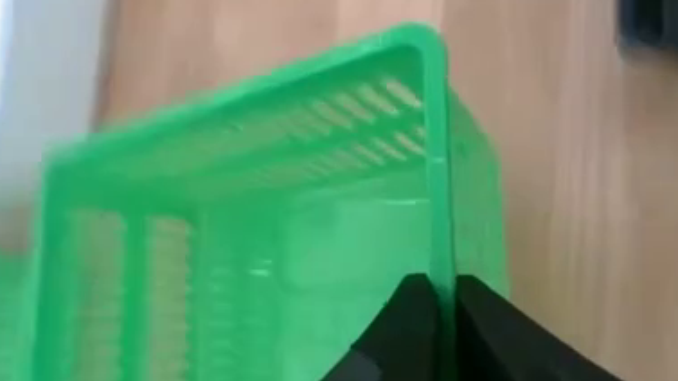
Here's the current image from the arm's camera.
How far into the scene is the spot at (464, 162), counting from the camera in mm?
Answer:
The depth of the spot at (464, 162) is 121 millimetres.
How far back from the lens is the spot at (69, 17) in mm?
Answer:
From the viewpoint of this photo, the spot at (69, 17) is 281 millimetres away.
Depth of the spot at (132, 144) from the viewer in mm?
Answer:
From the viewpoint of this photo, the spot at (132, 144) is 175 millimetres away.
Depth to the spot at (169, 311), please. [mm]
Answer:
From where the picture was taken, the spot at (169, 311) is about 210 millimetres away.
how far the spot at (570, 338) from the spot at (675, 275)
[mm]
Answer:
Going straight from the spot at (570, 338) to the spot at (675, 275) covers 42 millimetres.
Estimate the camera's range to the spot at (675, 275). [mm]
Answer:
Looking through the camera, the spot at (675, 275) is about 188 millimetres away.
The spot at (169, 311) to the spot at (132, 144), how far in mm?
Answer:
Taking depth into account, the spot at (169, 311) and the spot at (132, 144) are 66 millimetres apart.
